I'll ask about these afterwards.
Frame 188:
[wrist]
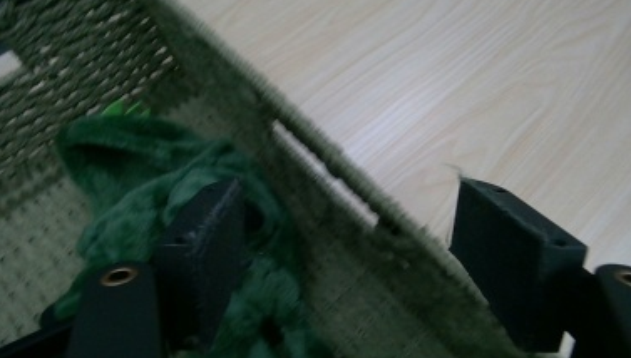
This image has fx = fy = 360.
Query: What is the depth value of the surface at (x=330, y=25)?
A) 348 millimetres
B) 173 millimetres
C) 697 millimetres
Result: A
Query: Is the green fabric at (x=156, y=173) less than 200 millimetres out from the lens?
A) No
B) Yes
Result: A
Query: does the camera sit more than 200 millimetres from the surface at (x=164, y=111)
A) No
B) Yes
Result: B
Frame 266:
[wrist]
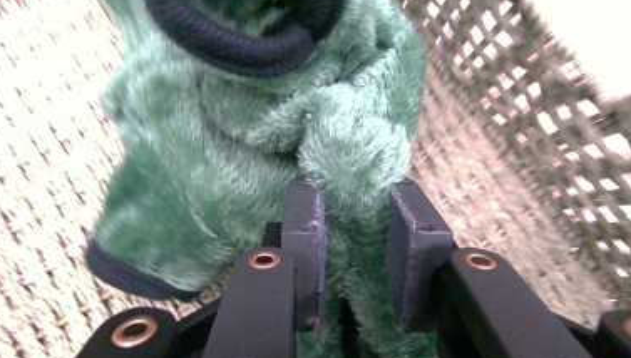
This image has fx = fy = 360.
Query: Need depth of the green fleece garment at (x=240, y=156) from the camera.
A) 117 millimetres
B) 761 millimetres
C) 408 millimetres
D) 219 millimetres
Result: A
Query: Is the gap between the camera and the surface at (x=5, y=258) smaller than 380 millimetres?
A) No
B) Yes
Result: B
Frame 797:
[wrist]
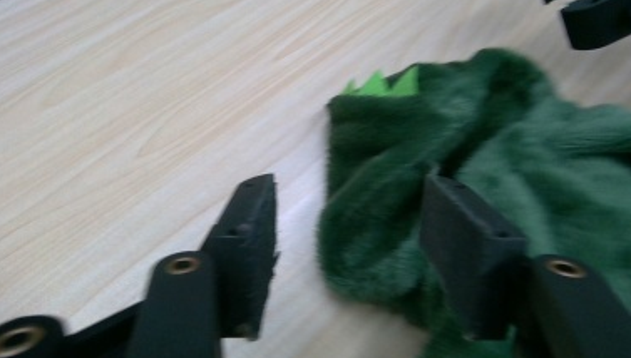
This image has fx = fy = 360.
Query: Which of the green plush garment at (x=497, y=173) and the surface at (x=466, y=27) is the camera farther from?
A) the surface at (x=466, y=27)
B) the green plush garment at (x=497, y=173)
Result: A
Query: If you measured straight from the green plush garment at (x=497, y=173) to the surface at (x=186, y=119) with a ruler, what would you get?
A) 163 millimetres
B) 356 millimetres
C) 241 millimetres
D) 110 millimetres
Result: A
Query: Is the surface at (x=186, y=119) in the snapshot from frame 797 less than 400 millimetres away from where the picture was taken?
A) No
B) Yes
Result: B
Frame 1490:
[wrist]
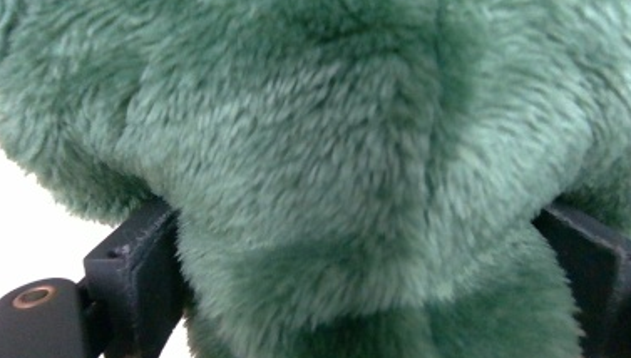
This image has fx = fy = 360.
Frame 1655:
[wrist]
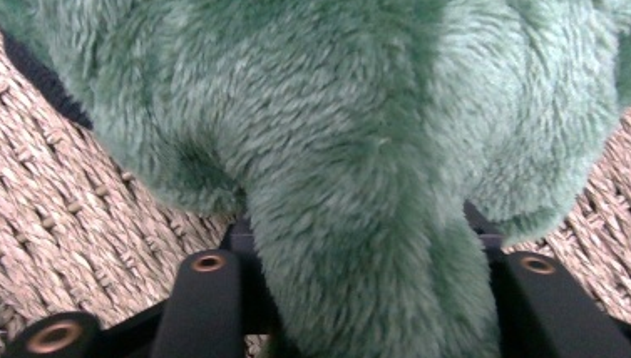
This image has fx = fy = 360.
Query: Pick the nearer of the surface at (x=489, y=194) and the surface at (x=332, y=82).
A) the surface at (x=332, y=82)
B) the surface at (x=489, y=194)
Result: A
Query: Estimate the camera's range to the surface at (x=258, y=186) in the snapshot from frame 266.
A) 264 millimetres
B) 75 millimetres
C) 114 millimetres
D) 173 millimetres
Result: C
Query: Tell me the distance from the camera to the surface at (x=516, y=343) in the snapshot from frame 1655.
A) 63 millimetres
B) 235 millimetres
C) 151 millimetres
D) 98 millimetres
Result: A
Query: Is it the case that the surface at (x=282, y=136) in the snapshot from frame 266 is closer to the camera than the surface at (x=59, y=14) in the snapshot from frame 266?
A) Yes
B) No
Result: A
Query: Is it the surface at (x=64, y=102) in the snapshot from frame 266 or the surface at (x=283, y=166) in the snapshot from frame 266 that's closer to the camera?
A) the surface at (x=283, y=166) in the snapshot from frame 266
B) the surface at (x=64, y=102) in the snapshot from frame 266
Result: A
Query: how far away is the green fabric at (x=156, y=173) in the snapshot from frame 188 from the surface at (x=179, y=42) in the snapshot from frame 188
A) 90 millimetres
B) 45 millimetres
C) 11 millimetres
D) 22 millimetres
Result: A
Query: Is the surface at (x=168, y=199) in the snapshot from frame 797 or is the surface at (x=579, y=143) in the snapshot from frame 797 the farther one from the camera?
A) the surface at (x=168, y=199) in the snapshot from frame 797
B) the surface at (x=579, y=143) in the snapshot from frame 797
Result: A
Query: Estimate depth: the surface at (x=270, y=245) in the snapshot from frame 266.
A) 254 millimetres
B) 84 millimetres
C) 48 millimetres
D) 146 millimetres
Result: B
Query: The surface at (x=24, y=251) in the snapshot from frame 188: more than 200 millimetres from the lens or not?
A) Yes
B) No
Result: A
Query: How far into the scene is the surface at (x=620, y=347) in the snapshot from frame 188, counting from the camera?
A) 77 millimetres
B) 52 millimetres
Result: B
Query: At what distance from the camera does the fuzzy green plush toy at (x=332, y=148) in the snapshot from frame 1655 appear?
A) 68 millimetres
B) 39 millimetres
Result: A
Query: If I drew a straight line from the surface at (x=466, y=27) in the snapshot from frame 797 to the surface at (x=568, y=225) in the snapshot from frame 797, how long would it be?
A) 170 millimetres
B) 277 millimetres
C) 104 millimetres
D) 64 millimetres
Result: A
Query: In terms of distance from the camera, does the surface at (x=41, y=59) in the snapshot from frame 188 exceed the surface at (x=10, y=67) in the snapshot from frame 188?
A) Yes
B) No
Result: B
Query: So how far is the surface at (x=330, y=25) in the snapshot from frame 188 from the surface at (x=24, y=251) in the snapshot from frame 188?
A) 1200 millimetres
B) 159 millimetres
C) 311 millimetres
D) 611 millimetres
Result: C
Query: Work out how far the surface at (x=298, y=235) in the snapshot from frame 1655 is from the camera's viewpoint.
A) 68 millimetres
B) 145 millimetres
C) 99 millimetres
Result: A
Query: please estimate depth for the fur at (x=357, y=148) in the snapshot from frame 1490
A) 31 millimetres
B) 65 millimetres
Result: B
